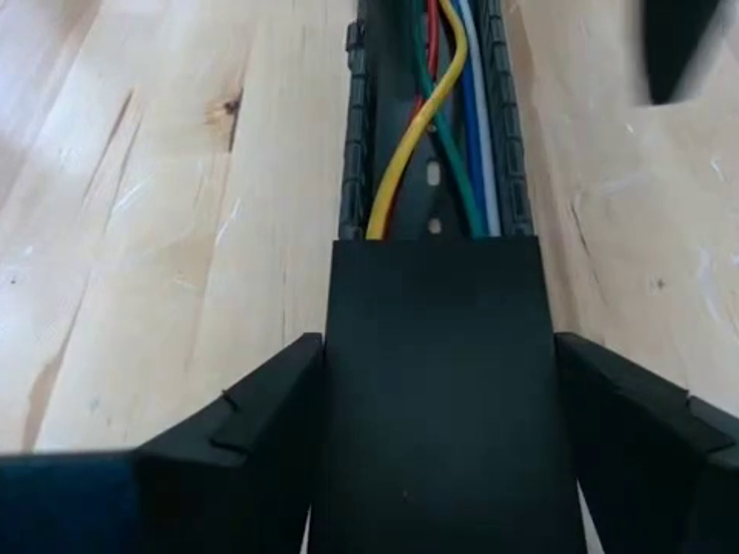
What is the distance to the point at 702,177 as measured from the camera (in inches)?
7.07

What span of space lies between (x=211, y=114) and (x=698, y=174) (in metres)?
0.20

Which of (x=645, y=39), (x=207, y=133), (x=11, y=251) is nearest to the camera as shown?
(x=645, y=39)

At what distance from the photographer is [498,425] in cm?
9.3

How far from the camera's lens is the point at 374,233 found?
0.13 meters

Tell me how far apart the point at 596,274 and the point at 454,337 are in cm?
8.6

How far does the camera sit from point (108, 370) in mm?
162

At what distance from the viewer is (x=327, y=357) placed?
0.339 feet

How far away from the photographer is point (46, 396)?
0.16m

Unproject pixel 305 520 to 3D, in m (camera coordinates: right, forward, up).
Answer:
(-0.011, 0.086, -0.042)

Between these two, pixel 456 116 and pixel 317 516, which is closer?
pixel 317 516

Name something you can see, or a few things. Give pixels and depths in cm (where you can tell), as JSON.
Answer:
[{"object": "cables", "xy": [441, 122]}, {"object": "long black slotted plastic channel", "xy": [356, 139], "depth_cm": 14.0}]

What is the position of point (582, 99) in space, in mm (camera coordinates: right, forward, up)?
(92, 207, 76)

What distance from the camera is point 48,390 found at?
0.526 ft

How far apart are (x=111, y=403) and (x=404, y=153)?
11.6 centimetres

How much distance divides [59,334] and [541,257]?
0.513 ft

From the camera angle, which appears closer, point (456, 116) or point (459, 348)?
point (459, 348)

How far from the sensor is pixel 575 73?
216mm
